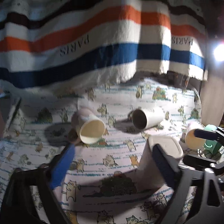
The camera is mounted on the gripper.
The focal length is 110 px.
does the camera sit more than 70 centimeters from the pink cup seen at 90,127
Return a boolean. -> False
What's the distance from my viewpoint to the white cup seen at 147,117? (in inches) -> 13.3
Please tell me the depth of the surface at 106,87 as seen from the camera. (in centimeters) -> 39.4
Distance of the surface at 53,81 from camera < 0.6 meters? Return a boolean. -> True
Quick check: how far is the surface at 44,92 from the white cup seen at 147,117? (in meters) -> 0.349
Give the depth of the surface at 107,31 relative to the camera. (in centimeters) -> 23.2
